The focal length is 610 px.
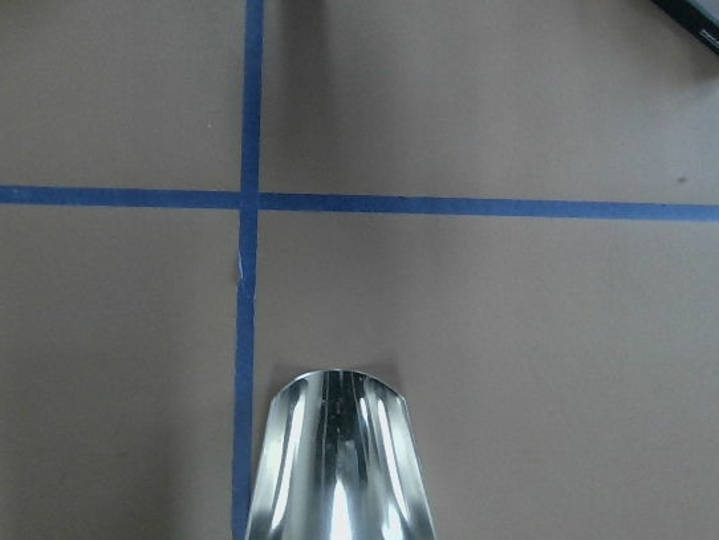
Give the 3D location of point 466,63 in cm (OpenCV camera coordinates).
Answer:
(6.4, -12.4, 36.8)

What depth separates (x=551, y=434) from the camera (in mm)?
358

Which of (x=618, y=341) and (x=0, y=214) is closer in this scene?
(x=0, y=214)

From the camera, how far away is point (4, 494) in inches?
12.54

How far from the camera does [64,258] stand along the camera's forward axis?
1.085ft

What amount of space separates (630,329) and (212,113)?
27.6 cm

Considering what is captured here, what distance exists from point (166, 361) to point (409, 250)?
0.15 metres

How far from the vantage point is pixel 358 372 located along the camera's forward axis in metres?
0.34

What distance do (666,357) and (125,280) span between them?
0.32 metres

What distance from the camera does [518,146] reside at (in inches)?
14.49

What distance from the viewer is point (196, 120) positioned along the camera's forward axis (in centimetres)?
34.5

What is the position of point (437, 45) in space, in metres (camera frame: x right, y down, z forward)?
(0.046, -0.133, 0.366)

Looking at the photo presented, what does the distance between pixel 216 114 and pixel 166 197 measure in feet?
0.18

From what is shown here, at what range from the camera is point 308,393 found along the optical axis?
1.094ft

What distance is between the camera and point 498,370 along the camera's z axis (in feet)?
1.17

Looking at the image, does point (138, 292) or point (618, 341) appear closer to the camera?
point (138, 292)

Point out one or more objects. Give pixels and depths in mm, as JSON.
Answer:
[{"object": "metal scoop", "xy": [333, 490], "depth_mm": 321}]
